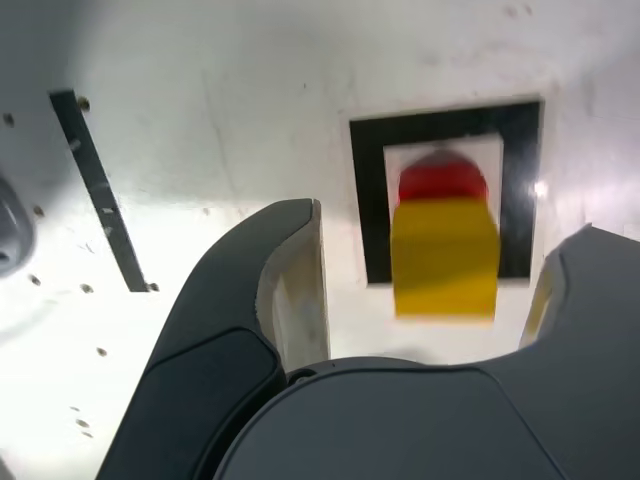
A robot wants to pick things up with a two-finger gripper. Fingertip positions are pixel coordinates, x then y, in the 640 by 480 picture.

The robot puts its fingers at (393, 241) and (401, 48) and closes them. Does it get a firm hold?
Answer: No

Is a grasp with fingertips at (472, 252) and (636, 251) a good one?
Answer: No

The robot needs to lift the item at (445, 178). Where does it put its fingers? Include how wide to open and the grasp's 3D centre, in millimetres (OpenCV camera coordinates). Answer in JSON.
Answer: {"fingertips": [[369, 233], [514, 240]], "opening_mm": 64, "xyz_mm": [56, -2, 179]}

